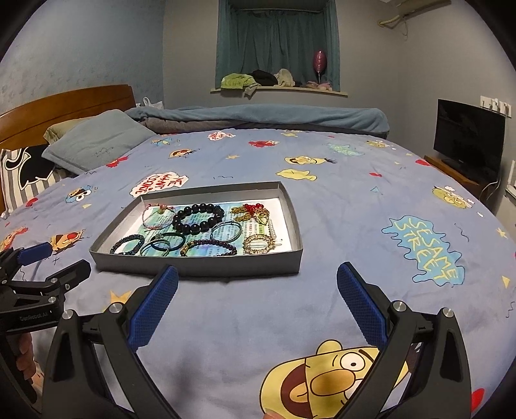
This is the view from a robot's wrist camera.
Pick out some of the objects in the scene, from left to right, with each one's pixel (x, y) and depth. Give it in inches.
1. black bead bracelet: [141, 238]; 11.1 in
2. black bead bracelet: [183, 251]; 10.1 in
3. black bead bracelet: [218, 212]; 12.9 in
4. gold bracelet: [270, 242]; 10.4 in
5. gray shallow box: [279, 263]; 8.1 in
6. pink balloon: [320, 60]; 78.6 in
7. blue blanket: [367, 121]; 39.2 in

